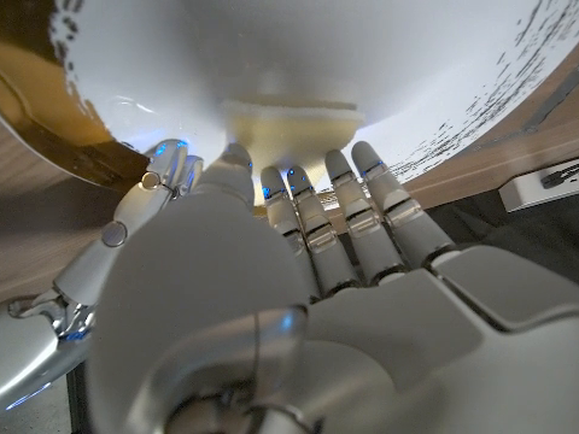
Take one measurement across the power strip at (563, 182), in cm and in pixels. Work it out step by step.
True size ≈ 5.0 cm
Edge pixels: (558, 165), (567, 195)
Apparent size = √((567 - 558)² + (195 - 165)²) = 31 px
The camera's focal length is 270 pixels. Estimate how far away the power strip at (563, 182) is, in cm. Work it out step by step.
Depth = focal length · true size / apparent size = 270 · 5.0 / 31 = 43.5 cm
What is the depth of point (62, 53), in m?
0.093
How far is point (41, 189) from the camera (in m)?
0.163
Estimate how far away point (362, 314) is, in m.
0.064
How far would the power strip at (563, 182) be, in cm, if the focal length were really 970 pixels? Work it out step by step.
Depth = focal length · true size / apparent size = 970 · 5.0 / 31 = 156.5 cm
